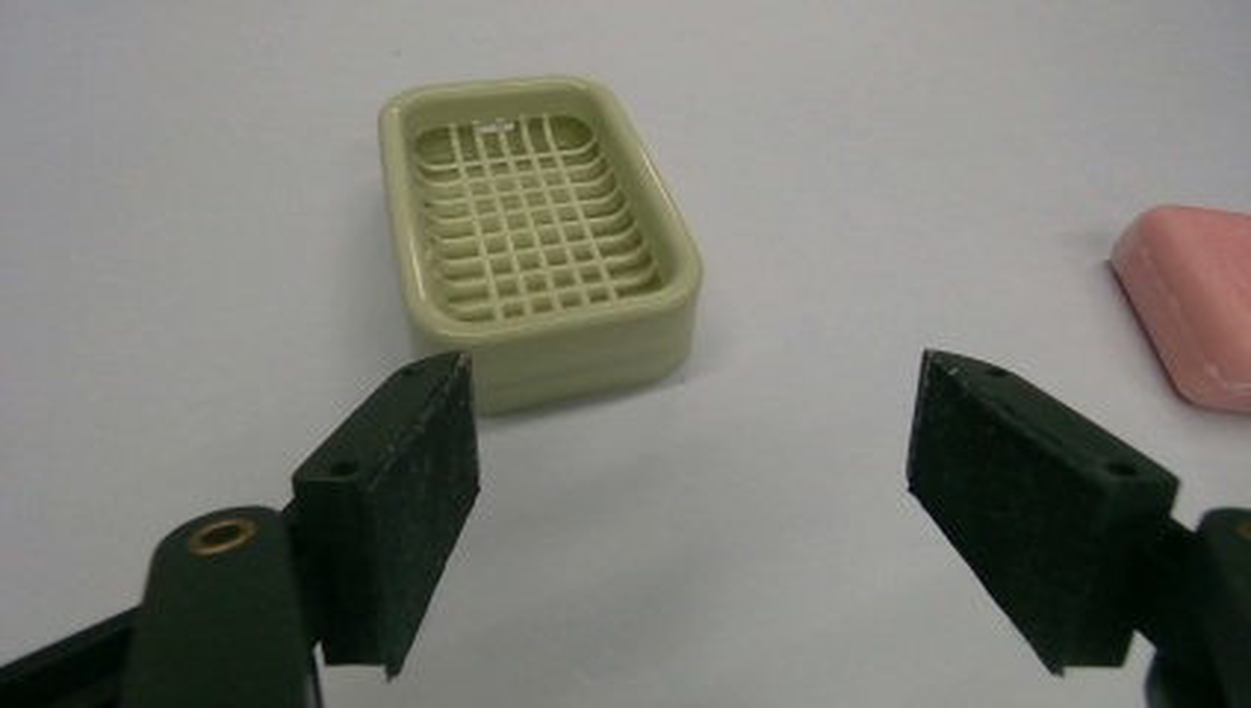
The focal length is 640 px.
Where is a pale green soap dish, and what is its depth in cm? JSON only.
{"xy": [538, 246], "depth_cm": 20.4}
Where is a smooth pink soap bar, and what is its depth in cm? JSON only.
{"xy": [1193, 302], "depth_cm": 20.7}
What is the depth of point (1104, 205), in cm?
27.3
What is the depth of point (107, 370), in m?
0.181
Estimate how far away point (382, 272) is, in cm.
21.3
